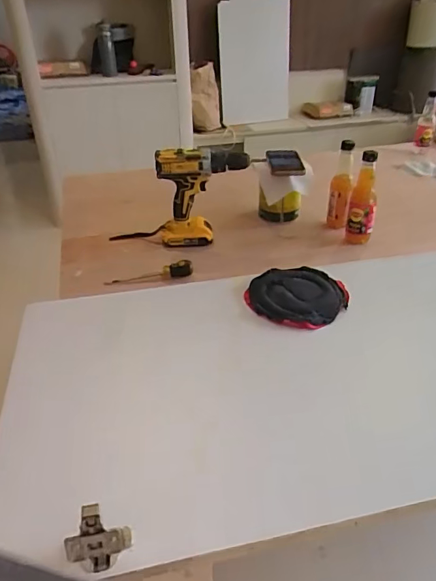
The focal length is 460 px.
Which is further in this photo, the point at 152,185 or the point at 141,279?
the point at 152,185

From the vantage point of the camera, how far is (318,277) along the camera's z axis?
82.7cm

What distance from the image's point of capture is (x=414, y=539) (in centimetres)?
115.8

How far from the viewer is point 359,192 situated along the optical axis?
961 mm

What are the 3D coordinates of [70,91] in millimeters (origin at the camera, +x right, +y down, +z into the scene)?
(-846, -1138, 2615)

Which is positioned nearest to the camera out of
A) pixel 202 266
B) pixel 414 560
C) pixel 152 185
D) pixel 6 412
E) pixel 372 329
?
pixel 372 329

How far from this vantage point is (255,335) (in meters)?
0.764

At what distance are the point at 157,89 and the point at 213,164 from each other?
196.2 cm

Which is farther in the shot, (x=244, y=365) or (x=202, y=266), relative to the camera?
(x=202, y=266)

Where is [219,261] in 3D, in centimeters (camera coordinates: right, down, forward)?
(0.4, -6.2, 98.2)

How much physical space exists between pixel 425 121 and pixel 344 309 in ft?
3.414

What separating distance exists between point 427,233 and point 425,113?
0.597 metres

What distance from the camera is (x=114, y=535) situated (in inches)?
16.20

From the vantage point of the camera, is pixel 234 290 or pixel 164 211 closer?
pixel 234 290

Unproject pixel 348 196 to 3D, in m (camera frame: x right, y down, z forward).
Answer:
(0.290, -0.210, 1.018)

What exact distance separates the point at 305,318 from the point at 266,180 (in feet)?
1.454

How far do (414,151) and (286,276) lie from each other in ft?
3.337

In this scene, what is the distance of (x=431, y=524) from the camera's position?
3.781ft

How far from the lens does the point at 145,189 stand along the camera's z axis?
1458 mm

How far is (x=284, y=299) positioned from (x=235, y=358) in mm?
130

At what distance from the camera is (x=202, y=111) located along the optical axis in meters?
2.750

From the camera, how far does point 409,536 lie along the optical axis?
1.166 m

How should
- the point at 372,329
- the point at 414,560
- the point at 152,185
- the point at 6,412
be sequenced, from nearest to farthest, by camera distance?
1. the point at 372,329
2. the point at 6,412
3. the point at 414,560
4. the point at 152,185
